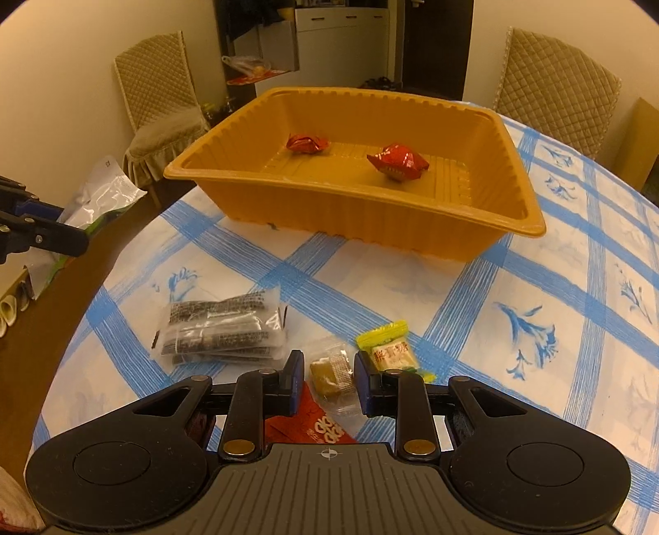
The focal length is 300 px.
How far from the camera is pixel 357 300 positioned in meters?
0.20

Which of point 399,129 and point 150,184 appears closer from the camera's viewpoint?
point 399,129

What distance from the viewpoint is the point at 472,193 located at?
26.9 cm

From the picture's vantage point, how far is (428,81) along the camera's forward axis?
2.47 meters

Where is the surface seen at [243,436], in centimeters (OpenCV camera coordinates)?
(-1.9, 3.4, 6.0)

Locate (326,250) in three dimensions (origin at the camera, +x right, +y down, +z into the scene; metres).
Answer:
(-0.002, -0.026, 0.233)

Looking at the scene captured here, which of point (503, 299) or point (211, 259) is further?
point (211, 259)

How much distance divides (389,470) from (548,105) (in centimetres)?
117.5

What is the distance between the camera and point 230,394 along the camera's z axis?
3.31 inches

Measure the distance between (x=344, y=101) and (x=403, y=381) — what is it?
0.32m

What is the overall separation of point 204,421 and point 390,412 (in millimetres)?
59

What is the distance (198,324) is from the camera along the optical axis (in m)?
0.17

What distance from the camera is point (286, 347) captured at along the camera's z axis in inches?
7.28

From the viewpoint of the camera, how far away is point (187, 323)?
173 millimetres

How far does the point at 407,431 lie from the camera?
0.06 meters

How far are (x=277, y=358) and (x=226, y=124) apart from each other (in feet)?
0.73

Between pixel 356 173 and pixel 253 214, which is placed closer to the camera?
pixel 253 214

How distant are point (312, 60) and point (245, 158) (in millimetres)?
2150

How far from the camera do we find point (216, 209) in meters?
0.27

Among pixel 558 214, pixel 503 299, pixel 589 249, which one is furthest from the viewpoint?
pixel 558 214

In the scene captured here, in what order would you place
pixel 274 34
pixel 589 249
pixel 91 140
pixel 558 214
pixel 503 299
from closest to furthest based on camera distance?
1. pixel 503 299
2. pixel 589 249
3. pixel 558 214
4. pixel 91 140
5. pixel 274 34

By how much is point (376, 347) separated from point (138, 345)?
0.16 m

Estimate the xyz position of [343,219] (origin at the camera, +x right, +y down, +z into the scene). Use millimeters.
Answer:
(10, -46, 215)
